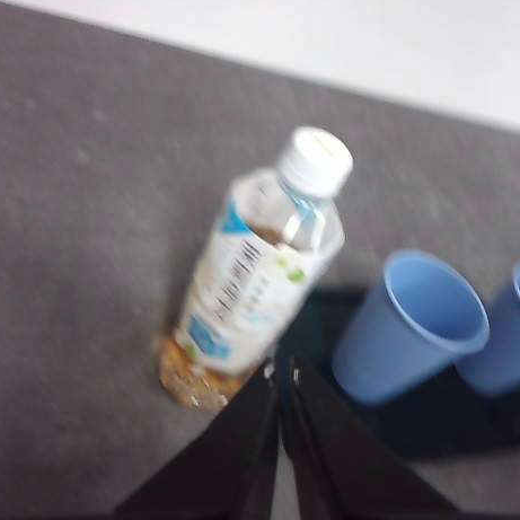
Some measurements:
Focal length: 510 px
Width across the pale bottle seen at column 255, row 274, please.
About 65 millimeters.
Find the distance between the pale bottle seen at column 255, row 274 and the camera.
About 264 millimeters.
